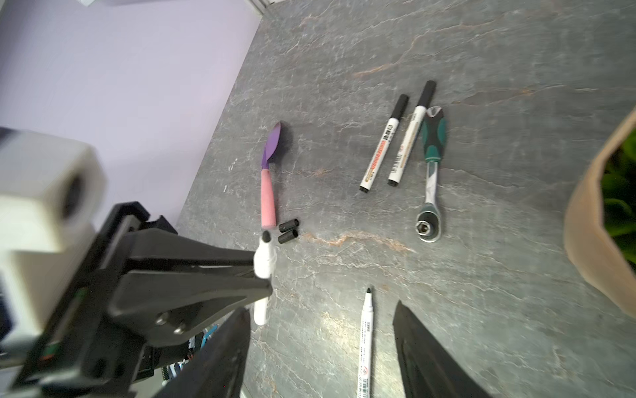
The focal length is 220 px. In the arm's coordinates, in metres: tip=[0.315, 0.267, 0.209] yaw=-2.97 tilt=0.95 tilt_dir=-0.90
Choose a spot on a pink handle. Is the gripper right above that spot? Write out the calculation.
Pink handle: pixel (269, 179)
Going straight down, the gripper lands at: (418, 294)
Error right in the image: about -0.231 m
Error up in the image: about 0.173 m
Image right, in the arm's axes = (cos(yaw), sin(yaw)) = (cos(-2.97), sin(-2.97)) = (-0.985, -0.171)
Image up, in the arm's axes = (-sin(yaw), cos(yaw)) = (0.171, -0.985)
Move = error right * image right + error up * image up = -0.231 * (-0.985, -0.171) + 0.173 * (0.171, -0.985) = (0.257, -0.131) m
Target = tip + move = (0.315, 0.267) + (0.257, -0.131) = (0.572, 0.136) m
Length of the move = sqrt(0.257^2 + (-0.131)^2) = 0.288 m
Lined up (within 0.02 m)? 0.288 >= 0.02, so no
